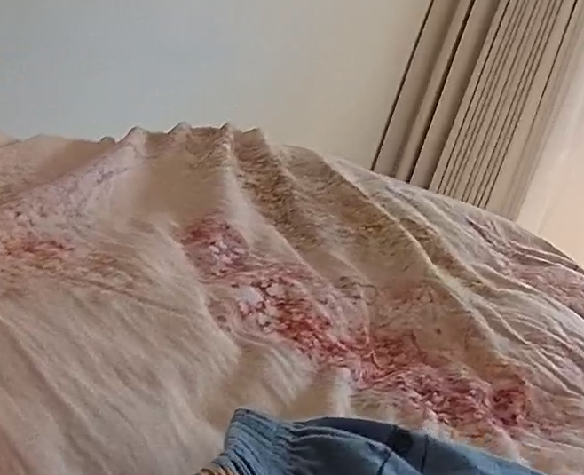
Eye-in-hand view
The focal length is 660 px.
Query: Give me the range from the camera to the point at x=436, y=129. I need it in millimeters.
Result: The depth of the point at x=436, y=129 is 2810 mm.
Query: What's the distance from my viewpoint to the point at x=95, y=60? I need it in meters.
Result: The point at x=95, y=60 appears at a camera distance of 1.476 m.
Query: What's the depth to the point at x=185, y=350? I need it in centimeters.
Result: The camera sees the point at x=185, y=350 at a depth of 27.8 cm.
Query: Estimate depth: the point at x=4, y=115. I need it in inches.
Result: The distance from the camera to the point at x=4, y=115 is 51.8 in.
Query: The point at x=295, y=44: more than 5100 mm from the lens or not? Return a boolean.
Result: false
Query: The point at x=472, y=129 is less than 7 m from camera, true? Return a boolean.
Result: true
